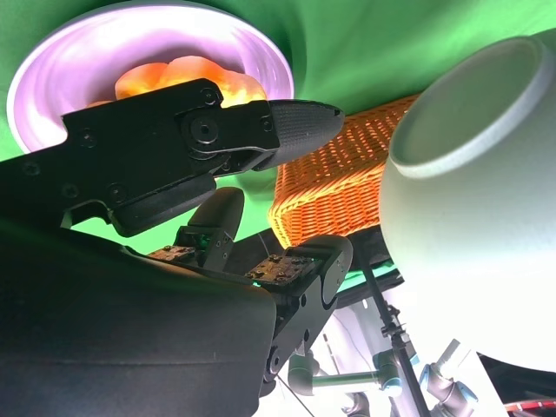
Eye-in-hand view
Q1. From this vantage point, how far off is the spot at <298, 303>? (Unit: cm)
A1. 10 cm

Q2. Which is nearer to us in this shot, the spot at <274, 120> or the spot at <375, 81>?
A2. the spot at <274, 120>

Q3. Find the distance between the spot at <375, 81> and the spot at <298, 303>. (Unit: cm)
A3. 29 cm

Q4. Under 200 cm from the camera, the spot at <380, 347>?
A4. yes

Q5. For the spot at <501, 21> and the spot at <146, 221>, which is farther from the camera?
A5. the spot at <501, 21>

